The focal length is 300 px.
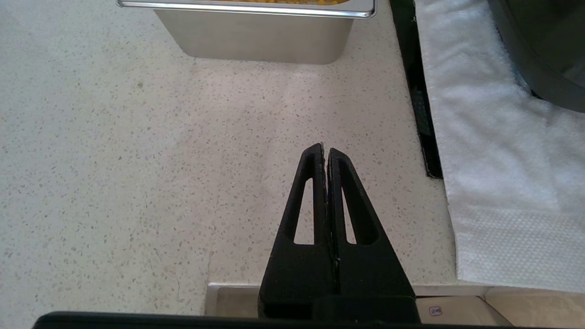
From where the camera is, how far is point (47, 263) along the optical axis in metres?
0.275

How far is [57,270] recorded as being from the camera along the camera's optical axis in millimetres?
273

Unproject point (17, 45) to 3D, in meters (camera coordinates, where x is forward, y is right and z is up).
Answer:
(0.402, -0.378, 0.169)

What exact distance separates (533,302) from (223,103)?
14.27 inches

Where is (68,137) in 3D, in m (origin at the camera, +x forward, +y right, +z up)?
(0.334, -0.256, 0.035)

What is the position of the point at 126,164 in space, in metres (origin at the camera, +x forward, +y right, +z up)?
(0.318, -0.180, 0.005)

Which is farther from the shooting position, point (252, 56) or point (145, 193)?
point (252, 56)

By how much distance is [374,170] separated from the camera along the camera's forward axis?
1.011 feet

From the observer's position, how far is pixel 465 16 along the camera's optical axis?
38.8cm

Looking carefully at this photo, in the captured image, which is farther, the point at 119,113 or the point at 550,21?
the point at 119,113

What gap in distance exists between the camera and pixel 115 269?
27.2 centimetres

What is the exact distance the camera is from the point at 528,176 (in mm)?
288

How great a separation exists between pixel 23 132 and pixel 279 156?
30.0 centimetres

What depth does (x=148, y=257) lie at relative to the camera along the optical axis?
275 mm

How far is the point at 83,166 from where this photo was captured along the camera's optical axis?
318 mm

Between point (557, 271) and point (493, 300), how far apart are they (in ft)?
0.197

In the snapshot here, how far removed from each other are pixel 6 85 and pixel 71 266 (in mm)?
268

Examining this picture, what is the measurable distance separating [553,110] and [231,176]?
0.350m

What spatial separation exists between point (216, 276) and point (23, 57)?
400mm

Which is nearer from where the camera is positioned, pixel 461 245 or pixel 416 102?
pixel 461 245

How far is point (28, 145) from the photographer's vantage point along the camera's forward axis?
1.087 ft
